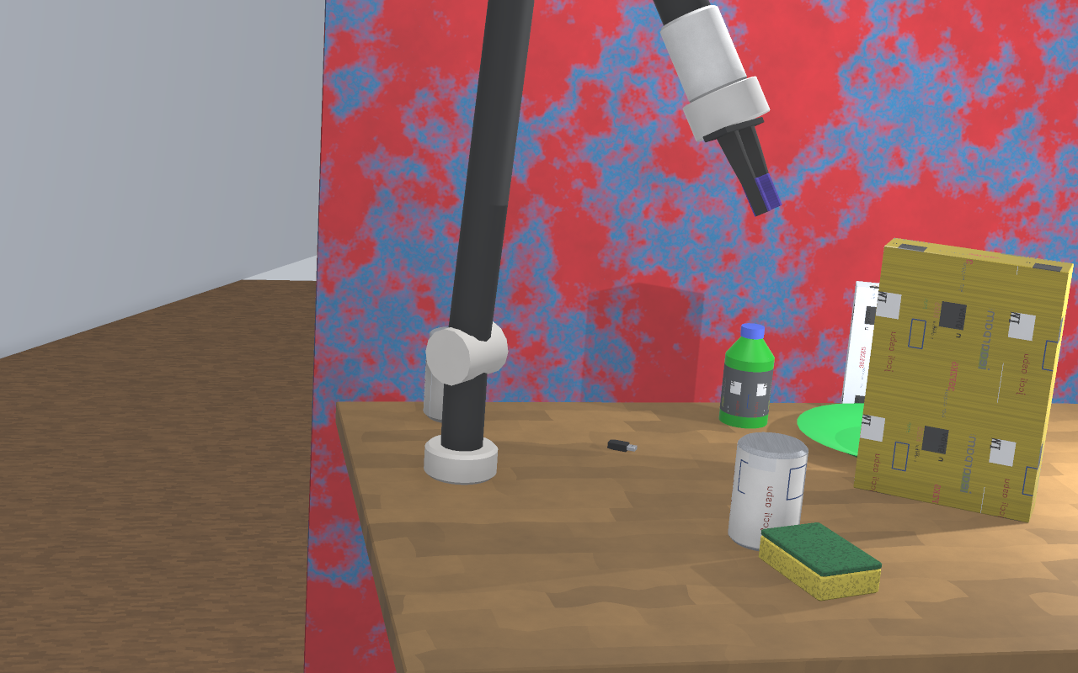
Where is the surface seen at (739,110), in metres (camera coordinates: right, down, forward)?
(0.189, -0.213, 1.528)

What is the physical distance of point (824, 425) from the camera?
209.4cm

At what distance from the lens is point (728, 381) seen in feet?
6.851

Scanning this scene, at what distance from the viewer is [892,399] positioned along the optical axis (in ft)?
6.110

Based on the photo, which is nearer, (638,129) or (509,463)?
(509,463)

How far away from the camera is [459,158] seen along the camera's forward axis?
2.286 meters

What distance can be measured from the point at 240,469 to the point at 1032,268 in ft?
9.597

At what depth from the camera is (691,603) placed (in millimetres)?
1563

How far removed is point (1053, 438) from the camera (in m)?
2.137

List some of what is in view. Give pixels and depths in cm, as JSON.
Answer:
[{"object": "box", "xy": [962, 377], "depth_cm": 182.5}, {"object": "can", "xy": [766, 485], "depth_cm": 167.6}]

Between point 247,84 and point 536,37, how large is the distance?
13.285 ft

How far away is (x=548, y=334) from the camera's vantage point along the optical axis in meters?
2.385

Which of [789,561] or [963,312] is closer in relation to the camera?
[789,561]

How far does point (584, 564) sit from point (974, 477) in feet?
1.638

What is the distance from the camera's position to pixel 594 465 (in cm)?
191.8

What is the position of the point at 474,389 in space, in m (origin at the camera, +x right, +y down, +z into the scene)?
(-0.072, 0.060, 1.814)

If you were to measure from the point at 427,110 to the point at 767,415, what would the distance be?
24.94 inches

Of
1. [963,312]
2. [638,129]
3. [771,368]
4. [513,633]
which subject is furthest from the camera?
[638,129]
